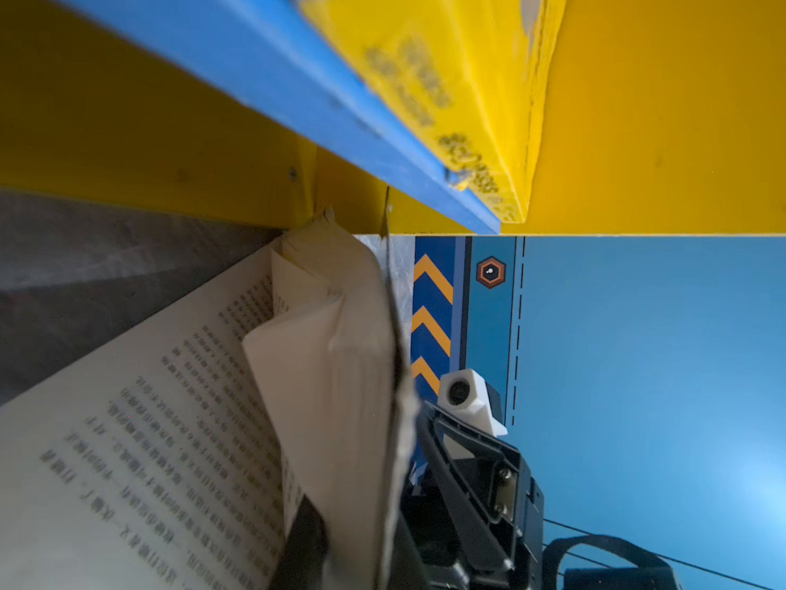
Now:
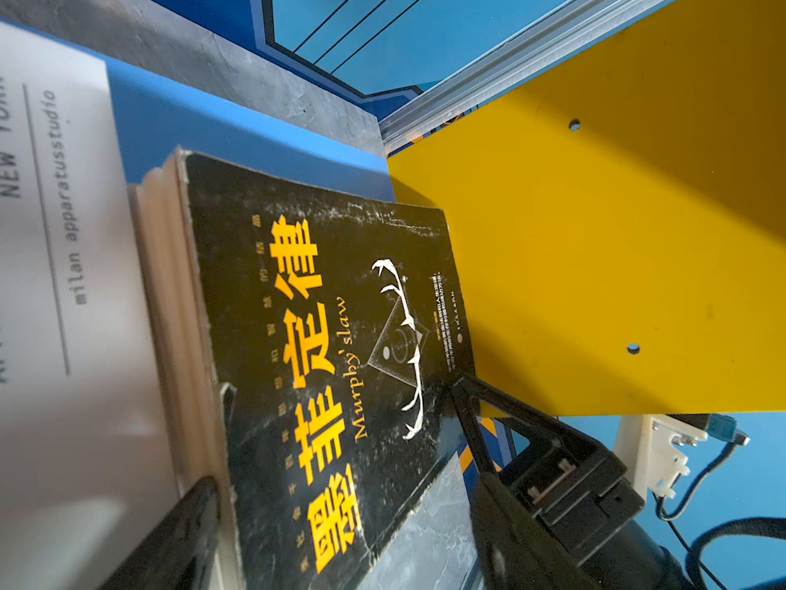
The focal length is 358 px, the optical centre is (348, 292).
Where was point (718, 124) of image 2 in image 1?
out of view
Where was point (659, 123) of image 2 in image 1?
out of view
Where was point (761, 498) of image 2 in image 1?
[680, 446]
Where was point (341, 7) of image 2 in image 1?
out of view
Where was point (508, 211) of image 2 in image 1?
out of view
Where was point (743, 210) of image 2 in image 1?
out of view
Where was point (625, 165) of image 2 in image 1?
out of view
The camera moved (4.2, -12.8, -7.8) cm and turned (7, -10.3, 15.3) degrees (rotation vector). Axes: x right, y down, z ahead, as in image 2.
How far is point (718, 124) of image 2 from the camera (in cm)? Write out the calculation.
In image 1: out of view, so can't triangulate
Depth ≈ 18.0 cm
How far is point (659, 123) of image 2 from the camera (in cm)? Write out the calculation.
In image 1: out of view, so can't triangulate
Depth ≈ 19.3 cm
